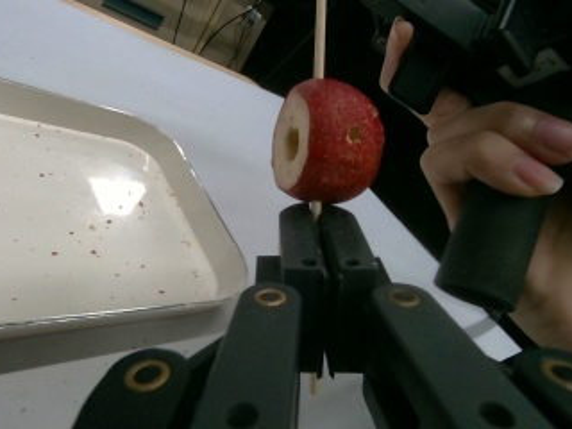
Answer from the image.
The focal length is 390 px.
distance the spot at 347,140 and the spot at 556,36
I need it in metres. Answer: 0.087 m or so.
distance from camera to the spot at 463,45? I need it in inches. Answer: 5.6 in.
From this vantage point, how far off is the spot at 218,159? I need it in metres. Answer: 0.322 m.
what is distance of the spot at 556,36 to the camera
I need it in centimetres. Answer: I'd estimate 12.1 cm.
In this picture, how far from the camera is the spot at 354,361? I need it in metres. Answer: The camera is 0.077 m from the spot at 354,361.
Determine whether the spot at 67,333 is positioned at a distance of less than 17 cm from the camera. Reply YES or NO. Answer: YES
